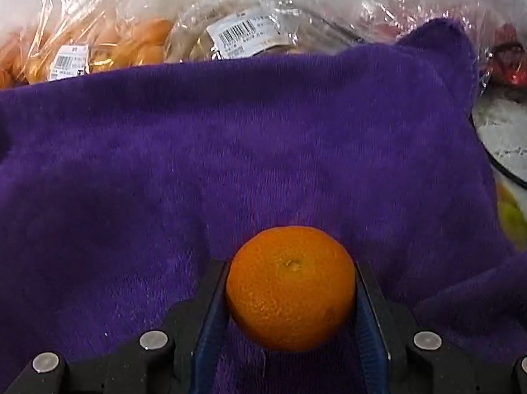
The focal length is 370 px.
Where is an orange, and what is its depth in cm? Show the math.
Pixel: (290, 279)
Opposite edges: (226, 289), (354, 289)
Size in pixels = 354 - 226 = 128 px
True size ~ 3.6 cm
Distance from the camera = focal length * true size / size in pixels = 370 * 3.6 / 128 = 10.4 cm
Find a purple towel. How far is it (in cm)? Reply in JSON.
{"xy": [96, 194], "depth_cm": 18.5}
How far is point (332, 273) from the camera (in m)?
0.100
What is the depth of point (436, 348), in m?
0.070
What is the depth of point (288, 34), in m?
0.215
